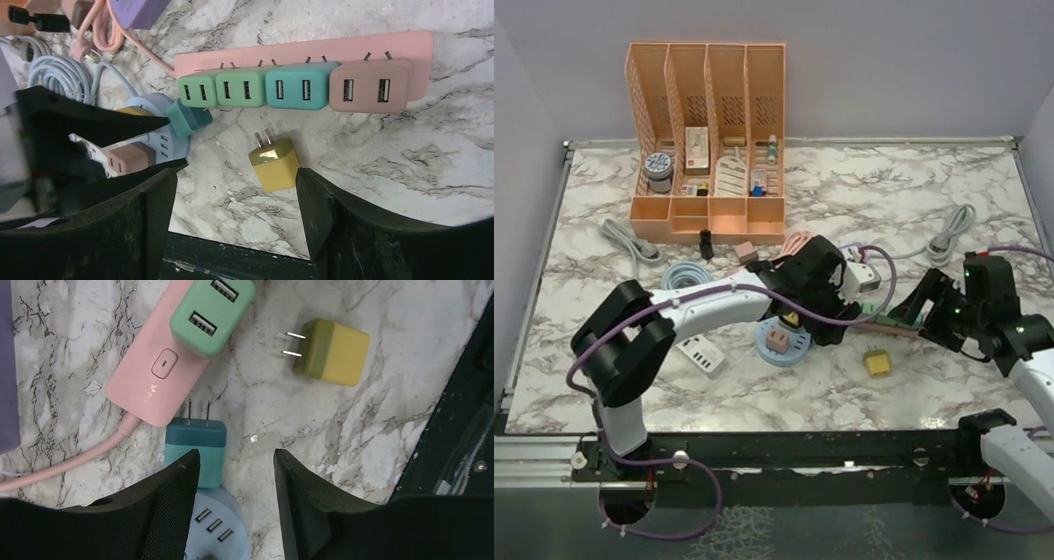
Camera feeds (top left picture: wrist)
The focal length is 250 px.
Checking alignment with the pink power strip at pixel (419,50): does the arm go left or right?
right
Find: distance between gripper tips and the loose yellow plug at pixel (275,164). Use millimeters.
97
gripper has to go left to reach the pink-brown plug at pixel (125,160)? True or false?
True
